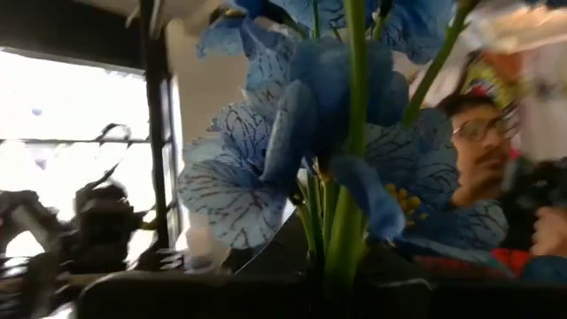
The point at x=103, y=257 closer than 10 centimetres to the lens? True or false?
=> false
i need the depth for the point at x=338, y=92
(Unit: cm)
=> about 8 centimetres
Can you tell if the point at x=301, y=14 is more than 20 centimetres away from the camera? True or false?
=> false
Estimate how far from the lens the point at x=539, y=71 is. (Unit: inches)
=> about 58 inches
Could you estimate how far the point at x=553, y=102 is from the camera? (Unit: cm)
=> about 145 centimetres
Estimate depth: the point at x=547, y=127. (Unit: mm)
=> about 1455 millimetres
